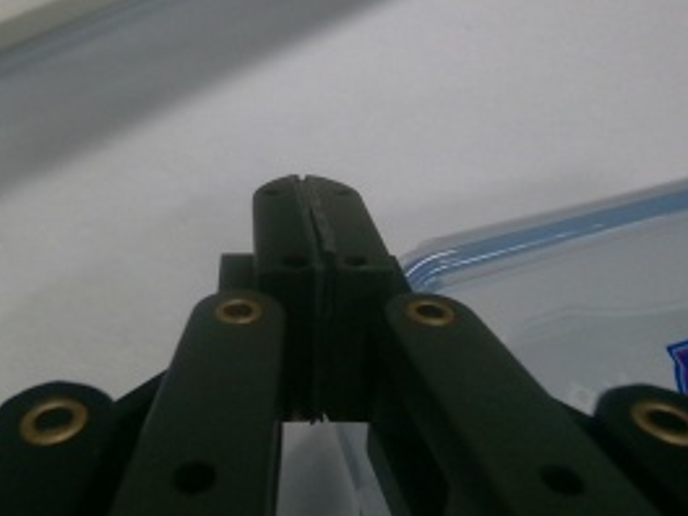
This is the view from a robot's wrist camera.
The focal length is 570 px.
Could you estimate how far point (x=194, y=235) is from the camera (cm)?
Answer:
14.7 cm
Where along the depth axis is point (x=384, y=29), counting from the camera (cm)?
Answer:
20.5 cm
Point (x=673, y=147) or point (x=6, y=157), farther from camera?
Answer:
Point (x=673, y=147)
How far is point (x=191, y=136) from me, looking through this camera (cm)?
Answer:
16.2 cm
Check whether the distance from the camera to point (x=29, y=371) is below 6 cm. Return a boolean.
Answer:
False
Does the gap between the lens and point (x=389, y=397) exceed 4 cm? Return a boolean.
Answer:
True
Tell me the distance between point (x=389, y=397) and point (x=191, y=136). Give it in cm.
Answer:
11.1 cm
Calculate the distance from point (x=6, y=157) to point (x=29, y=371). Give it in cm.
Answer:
6.2 cm
